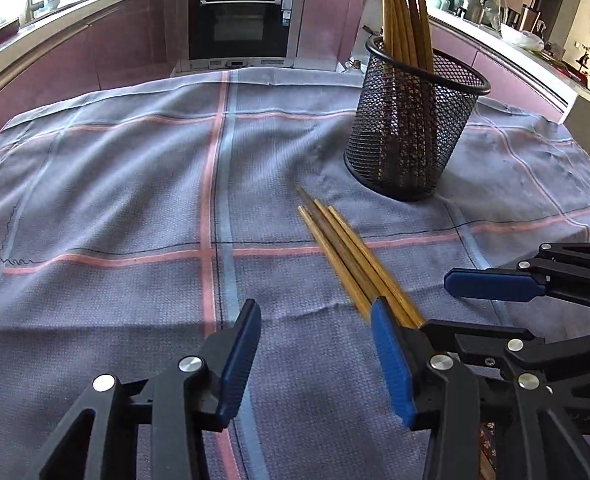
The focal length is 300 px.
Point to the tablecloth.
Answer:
(116, 205)

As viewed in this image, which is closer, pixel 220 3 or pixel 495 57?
pixel 495 57

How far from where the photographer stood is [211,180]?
197mm

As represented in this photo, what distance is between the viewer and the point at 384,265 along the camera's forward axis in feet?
0.564

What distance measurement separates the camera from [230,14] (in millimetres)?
1695

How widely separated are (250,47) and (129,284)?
2.338m

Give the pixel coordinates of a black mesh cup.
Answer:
(412, 126)

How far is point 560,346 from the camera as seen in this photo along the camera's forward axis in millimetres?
77

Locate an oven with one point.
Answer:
(244, 18)

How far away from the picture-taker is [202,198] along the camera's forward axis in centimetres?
18.6

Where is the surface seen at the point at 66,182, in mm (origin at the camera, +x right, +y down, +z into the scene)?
(-175, -41, 180)

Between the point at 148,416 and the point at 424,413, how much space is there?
2.86 inches

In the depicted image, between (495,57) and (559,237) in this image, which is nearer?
(559,237)

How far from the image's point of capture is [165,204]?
0.180 meters

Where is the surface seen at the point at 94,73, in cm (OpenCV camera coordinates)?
(-64.9, -51.4, 70.0)

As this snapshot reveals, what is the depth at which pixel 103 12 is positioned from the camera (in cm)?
63.5

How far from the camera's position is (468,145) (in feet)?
0.897

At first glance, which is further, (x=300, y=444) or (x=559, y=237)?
(x=559, y=237)

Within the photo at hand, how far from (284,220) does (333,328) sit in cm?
7.2

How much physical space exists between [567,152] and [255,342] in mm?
540
